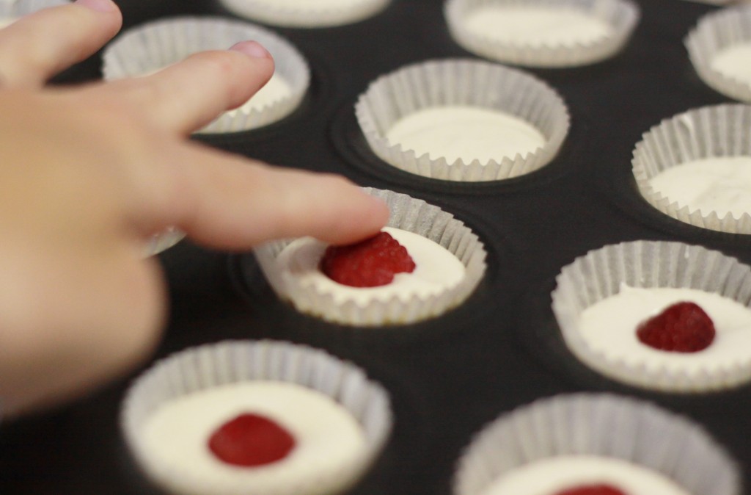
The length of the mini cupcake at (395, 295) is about 2 inches.
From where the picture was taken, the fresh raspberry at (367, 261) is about 12 inches away.
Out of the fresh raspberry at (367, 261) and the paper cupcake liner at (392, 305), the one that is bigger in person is the paper cupcake liner.
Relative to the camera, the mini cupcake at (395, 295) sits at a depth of 12 inches.
